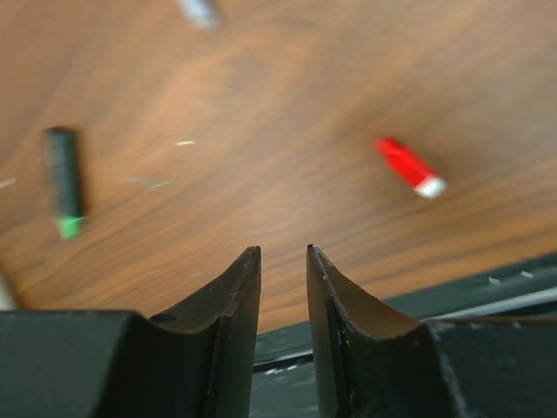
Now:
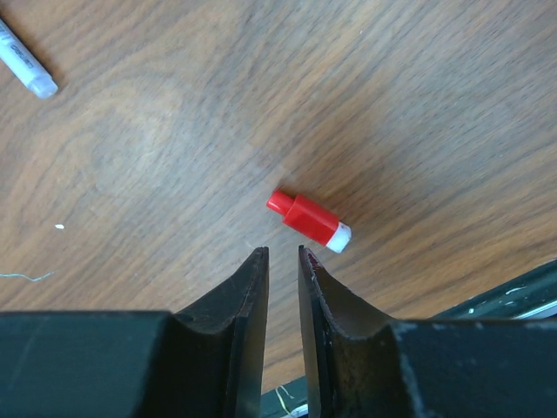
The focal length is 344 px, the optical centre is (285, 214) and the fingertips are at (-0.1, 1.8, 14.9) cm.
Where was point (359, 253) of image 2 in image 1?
[441, 200]
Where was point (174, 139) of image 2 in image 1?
[301, 79]
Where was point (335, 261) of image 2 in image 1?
[418, 205]
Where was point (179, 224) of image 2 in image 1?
[287, 153]
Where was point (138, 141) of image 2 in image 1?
[271, 78]
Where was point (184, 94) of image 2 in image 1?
[317, 43]
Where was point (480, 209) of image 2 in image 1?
out of view
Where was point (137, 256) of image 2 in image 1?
[244, 176]
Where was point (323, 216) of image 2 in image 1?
[416, 164]
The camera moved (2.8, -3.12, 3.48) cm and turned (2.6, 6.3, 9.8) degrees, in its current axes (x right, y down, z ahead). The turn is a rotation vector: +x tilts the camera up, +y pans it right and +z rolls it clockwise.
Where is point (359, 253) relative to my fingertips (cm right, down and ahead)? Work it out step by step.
Same point in image 1: (441, 200)
Lens distortion: small
Corrected for the turn = (441, 200) rotated by (-2.6, -6.3, -9.8) degrees = (394, 194)
Shift in y = 194 - 253 = -59 px
Pixels from centre = 194 - 214 = -20 px
Depth = (focal length · move down - pixels from centre · move ahead) / shift = (344 · (-3.12) - (-20) · 3.48) / (-59) = (-1073.28 - (-69.6)) / (-59) = -1003.68 / (-59) = 17.0 cm
Right of the camera = (x - centre x) · depth / focal length = (359 - 285) · 17.0 / 344 = 3.7 cm
Down from the camera = (y - centre y) · depth / focal length = (253 - 214) · 17.0 / 344 = 1.9 cm
Offset = (right, down, depth) - fingertips = (3.7, 1.9, 17.0) - (-0.1, 1.8, 14.9) = (3.8, 0.1, 2.1) cm
Would closing now pinch that exact spot? maybe
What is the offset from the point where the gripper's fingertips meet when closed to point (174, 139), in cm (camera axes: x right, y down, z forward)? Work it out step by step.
Same point in image 1: (301, 79)
Lens distortion: small
Corrected for the turn = (301, 79) rotated by (-2.6, -6.3, -9.8) degrees = (242, 99)
Shift in x = 242 - 174 = 68 px
Pixels from centre = 242 - 285 = -43 px
Depth = (focal length · move right - pixels from centre · move ahead) / shift = (344 · 2.8 - (-43) · 3.48) / 68 = (963.2 - (-149.64)) / 68 = 1112.84 / 68 = 16.4 cm
Right of the camera = (x - centre x) · depth / focal length = (174 - 285) · 16.4 / 344 = -5.3 cm
Down from the camera = (y - centre y) · depth / focal length = (139 - 214) · 16.4 / 344 = -3.6 cm
Offset = (right, down, depth) - fingertips = (-5.3, -3.6, 16.4) - (-0.1, 1.8, 14.9) = (-5.2, -5.4, 1.5) cm
Would closing now pinch that exact spot? no
